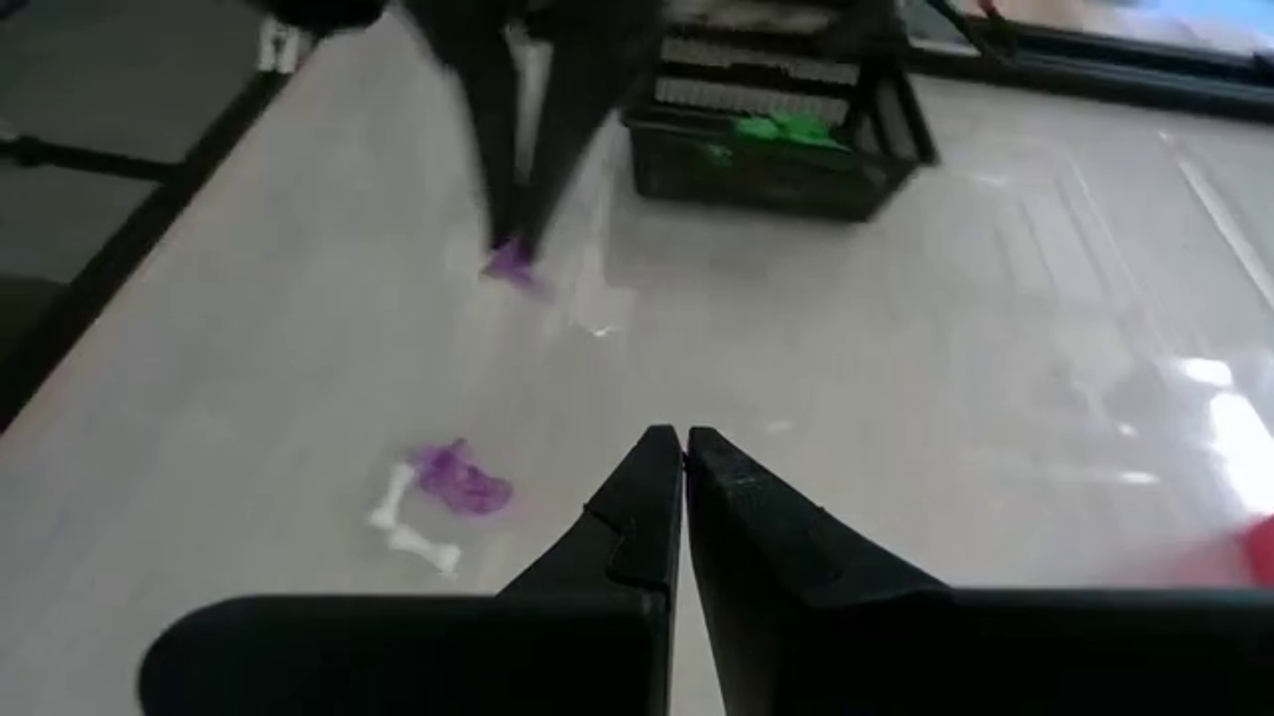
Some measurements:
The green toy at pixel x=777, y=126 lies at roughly 39 cm from the camera.
